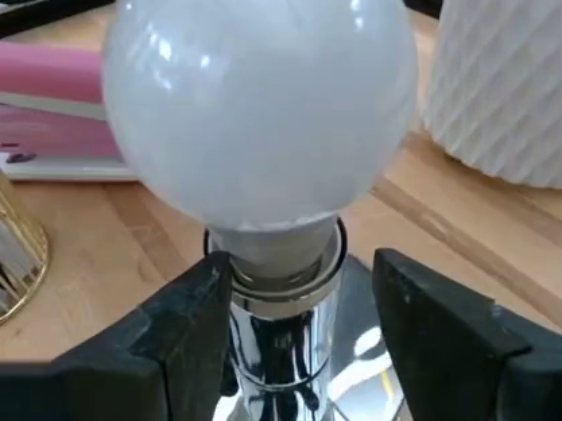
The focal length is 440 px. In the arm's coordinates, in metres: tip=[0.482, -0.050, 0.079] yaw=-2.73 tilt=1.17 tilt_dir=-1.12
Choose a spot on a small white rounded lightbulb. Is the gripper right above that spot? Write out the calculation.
Small white rounded lightbulb: pixel (260, 87)
Where the gripper would land: (311, 272)
Offset right in the picture ≈ -0.007 m
Offset up in the picture ≈ -0.012 m, ignoring height (the point only appears above the landing spot because of the viewpoint)
Picture right, in the arm's axes = (cos(yaw), sin(yaw)) = (cos(-2.73), sin(-2.73)) = (-0.916, -0.400)
Picture up, in the arm's axes = (-sin(yaw), cos(yaw)) = (0.400, -0.916)
Move = offset right * picture right + offset up * picture up = -0.007 * (-0.916, -0.400) + (-0.012) * (0.400, -0.916) = (0.002, 0.014) m
Goal = tip + move = (0.482, -0.050) + (0.002, 0.014) = (0.484, -0.036) m
Length of the move = sqrt(0.002^2 + 0.014^2) = 0.014 m
Lined up (within 0.02 m)? 0.014 < 0.02, so yes
